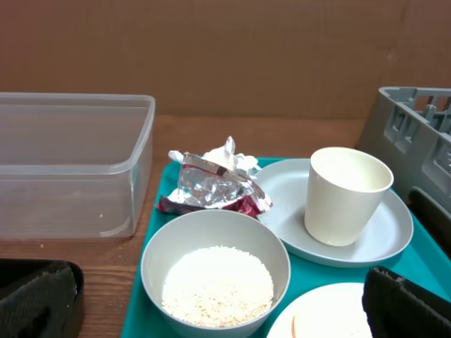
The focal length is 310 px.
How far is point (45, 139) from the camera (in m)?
0.432
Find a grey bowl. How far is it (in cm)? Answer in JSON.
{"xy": [207, 228], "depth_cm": 30.2}
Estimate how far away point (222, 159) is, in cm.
40.1
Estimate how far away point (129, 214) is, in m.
0.309
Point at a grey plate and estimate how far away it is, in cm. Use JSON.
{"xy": [384, 238], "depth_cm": 33.5}
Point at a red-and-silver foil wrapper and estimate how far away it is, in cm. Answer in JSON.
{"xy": [213, 188], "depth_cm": 34.3}
